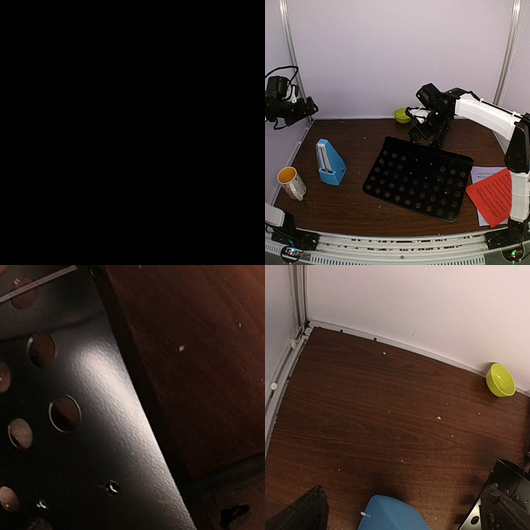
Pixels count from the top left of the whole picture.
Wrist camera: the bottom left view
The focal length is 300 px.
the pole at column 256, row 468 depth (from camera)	21 centimeters
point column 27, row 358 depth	19 centimeters
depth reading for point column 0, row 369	20 centimeters
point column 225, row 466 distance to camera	22 centimeters
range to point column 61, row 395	18 centimeters
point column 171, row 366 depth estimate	24 centimeters
